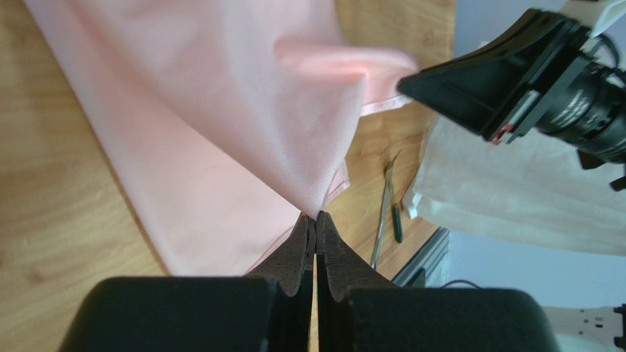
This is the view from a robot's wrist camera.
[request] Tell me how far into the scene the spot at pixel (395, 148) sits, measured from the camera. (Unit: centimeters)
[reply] 53.2 cm
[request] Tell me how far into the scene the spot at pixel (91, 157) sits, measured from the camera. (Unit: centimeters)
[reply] 18.8 cm
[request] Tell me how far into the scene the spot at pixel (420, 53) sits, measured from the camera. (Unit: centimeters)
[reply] 56.1 cm
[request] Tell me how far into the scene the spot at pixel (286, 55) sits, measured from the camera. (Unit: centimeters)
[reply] 26.4 cm
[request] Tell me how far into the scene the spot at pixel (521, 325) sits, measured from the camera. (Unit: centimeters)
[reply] 3.0 cm
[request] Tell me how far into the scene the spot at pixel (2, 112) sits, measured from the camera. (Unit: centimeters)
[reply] 15.6 cm
